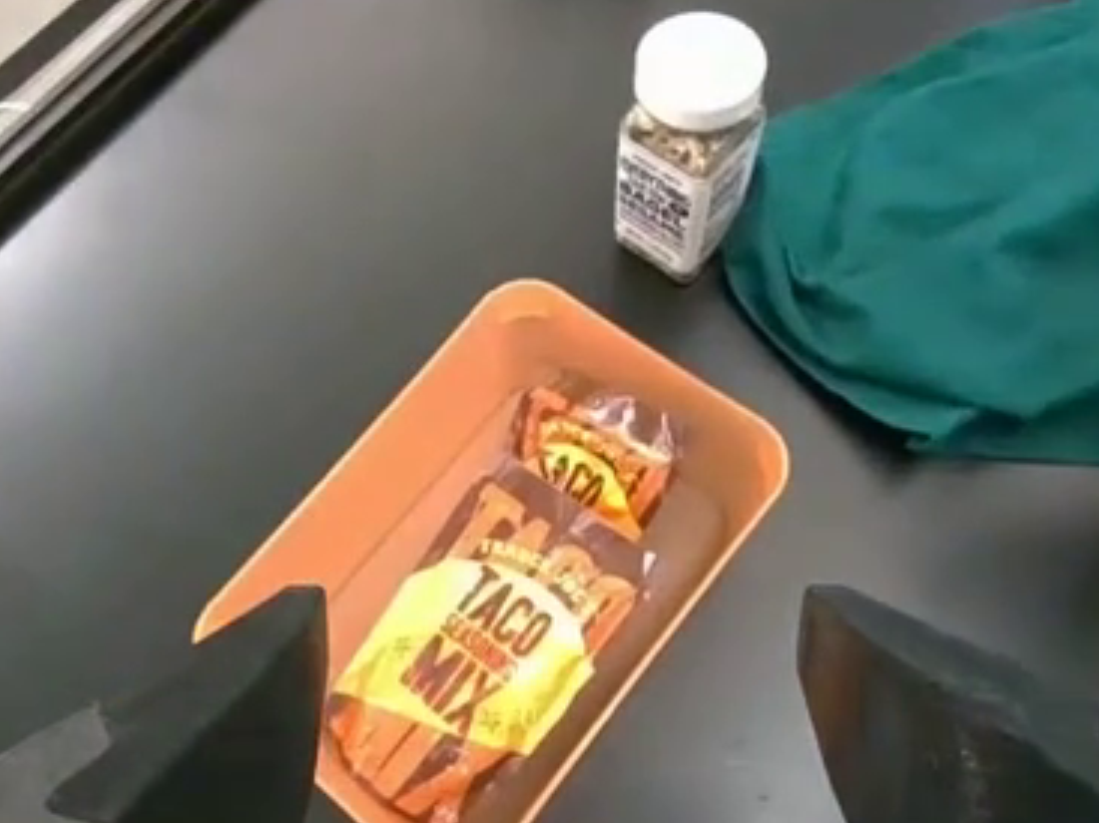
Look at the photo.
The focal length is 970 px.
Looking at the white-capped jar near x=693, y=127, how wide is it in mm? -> 52
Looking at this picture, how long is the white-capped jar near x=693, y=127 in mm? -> 107
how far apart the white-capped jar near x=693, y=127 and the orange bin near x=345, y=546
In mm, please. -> 199
